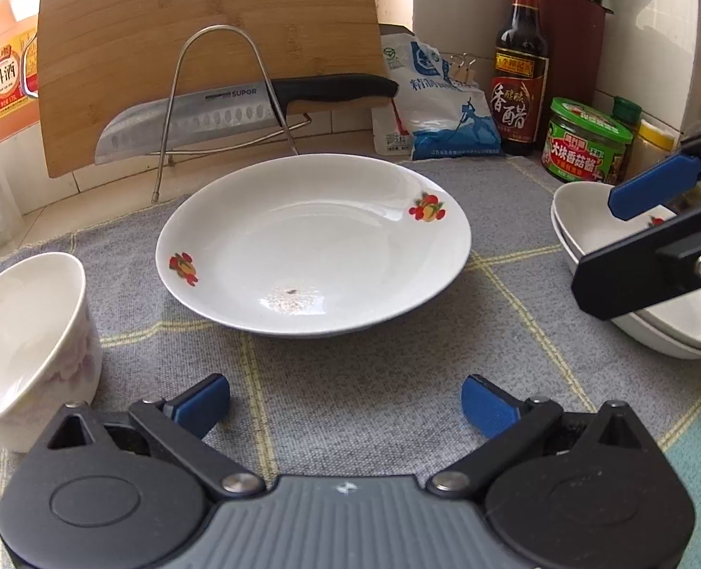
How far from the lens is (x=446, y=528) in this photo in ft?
0.151

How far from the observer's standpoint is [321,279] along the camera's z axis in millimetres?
206

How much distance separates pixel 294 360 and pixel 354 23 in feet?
1.096

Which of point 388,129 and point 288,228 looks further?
point 388,129

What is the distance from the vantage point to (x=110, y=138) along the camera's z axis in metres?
0.252

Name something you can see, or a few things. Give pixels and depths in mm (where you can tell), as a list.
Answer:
- white fruit-print plate (312,244): 233 mm
- grey mat (374,378): 160 mm
- white floral bowl (24,335)

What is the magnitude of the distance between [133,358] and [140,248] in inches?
4.23

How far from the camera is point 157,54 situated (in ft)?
0.798

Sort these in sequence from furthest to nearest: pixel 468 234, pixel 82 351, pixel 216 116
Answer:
pixel 216 116
pixel 468 234
pixel 82 351

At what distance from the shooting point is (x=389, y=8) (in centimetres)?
38.4

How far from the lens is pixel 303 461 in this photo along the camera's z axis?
130mm

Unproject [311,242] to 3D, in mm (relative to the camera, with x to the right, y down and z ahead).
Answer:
(-26, -28, 234)

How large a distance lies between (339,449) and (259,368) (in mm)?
55

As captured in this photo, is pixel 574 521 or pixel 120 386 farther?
pixel 120 386

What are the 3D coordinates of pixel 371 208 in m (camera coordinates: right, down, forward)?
(0.015, -0.054, 0.254)

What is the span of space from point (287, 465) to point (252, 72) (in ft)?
1.030

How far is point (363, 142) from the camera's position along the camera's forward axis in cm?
39.1

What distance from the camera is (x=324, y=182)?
26.4 centimetres
